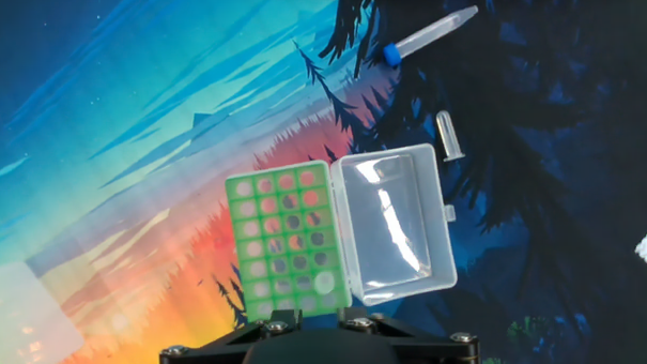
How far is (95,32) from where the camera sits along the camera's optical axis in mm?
546

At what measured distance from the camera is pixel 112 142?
0.545 metres

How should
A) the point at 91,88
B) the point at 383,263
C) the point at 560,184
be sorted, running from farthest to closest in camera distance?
the point at 91,88 > the point at 560,184 > the point at 383,263

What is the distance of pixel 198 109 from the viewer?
0.538 meters

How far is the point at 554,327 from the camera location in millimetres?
512

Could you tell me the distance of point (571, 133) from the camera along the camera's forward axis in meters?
0.509

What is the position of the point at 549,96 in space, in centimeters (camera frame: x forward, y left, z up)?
(51.0, -23.7, 8.9)

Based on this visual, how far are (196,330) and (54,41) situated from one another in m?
0.362

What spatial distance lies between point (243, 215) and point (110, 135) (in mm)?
240

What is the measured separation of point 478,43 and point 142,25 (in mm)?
367

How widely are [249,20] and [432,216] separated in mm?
290

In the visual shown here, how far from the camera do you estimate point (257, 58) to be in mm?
533

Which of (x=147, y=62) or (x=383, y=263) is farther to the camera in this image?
(x=147, y=62)

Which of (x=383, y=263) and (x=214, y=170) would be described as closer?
(x=383, y=263)

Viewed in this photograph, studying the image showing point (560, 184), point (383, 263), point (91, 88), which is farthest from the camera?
point (91, 88)

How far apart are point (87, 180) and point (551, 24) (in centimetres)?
53.1

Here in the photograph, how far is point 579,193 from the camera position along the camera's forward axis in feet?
1.669

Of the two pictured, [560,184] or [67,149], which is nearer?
[560,184]

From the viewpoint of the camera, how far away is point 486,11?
513 millimetres

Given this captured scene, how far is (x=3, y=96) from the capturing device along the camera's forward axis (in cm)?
55.4

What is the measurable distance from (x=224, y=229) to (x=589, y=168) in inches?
15.60

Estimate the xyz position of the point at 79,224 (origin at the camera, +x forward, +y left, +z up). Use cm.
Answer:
(54.8, 27.5, -4.8)

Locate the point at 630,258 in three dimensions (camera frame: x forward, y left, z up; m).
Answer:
(0.505, -0.321, -0.080)
